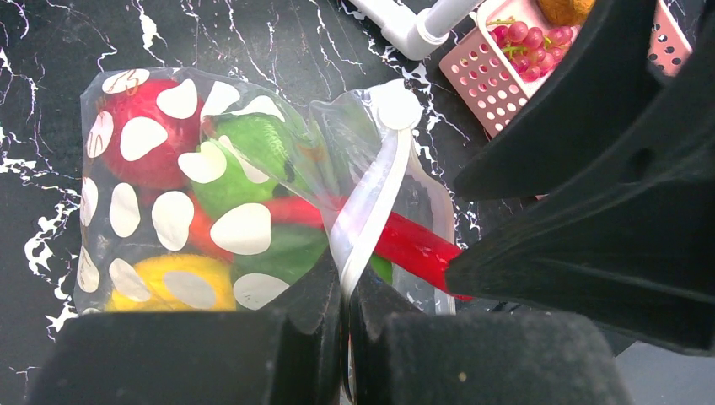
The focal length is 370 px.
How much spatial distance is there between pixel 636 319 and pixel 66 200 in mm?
347

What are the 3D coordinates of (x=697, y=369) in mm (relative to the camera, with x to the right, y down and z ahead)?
(452, 212, 471)

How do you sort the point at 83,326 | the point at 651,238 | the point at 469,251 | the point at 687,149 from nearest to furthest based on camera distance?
the point at 83,326, the point at 687,149, the point at 651,238, the point at 469,251

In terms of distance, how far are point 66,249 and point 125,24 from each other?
184mm

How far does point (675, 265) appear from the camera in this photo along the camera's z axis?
10.1 cm

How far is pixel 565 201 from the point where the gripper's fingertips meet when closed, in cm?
8.1

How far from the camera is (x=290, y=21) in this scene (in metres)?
0.333

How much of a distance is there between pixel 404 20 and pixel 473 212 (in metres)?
0.199

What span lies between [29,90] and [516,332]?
36.1 cm

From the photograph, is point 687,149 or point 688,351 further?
point 688,351

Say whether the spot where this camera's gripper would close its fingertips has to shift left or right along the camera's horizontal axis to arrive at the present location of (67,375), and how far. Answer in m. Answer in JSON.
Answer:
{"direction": "left", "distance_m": 0.021}

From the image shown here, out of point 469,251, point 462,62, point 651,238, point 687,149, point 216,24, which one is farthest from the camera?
point 462,62

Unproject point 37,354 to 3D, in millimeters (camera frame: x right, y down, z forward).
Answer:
(-228, 108, 262)

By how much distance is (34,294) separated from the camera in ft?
0.863

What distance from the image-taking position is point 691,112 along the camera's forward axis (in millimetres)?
74

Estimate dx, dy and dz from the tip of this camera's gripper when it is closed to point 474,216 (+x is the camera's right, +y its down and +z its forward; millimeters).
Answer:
(131, -7, 231)

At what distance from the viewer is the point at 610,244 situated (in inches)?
4.20

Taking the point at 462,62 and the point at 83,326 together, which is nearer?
the point at 83,326

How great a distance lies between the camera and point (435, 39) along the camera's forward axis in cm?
32.1

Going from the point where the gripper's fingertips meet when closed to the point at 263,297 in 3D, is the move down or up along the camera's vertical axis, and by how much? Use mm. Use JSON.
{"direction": "down", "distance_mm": 27}

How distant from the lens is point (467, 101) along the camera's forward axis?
1.234 feet

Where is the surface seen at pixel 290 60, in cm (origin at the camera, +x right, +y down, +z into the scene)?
(-5.5, -13.3, 33.1)

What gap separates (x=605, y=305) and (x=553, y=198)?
0.146ft

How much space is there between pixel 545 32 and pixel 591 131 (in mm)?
340

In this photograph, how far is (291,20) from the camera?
0.333 meters

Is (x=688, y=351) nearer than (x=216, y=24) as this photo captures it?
Yes

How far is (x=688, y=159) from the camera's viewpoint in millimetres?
77
